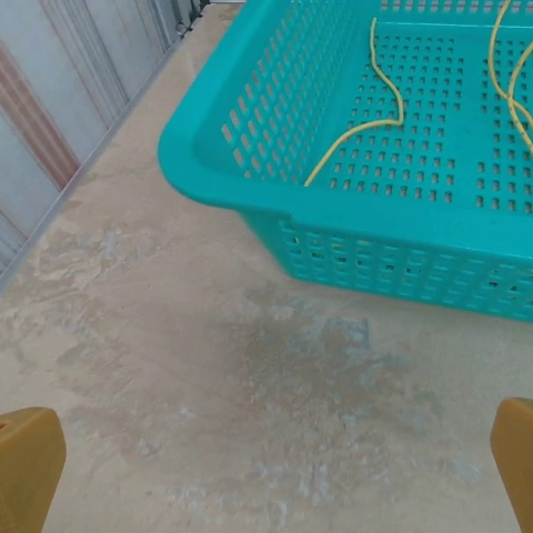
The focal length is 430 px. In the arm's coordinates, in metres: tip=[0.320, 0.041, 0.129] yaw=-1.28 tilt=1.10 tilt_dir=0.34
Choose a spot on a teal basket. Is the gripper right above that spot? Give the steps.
Teal basket: pixel (425, 211)
Going straight down, the gripper lands at: (300, 503)
Gap right in the image ≈ 0.046 m
Gap up in the image ≈ 0.062 m
Image right, in the arm's axes = (cos(yaw), sin(yaw)) = (cos(-1.28), sin(-1.28)) = (0.287, -0.958)
Image up, in the arm's axes = (-sin(yaw), cos(yaw)) = (0.958, 0.287)
Move = gap right × image right + gap up × image up = 0.046 × (0.287, -0.958) + 0.062 × (0.958, 0.287) = (0.073, -0.026) m
Target = tip + move = (0.320, 0.041) + (0.073, -0.026) = (0.393, 0.015) m
Distance to move = √(0.073² + (-0.026)²) = 0.077 m
Lined up (within 0.02 m)? 0.077 ≥ 0.02, so no
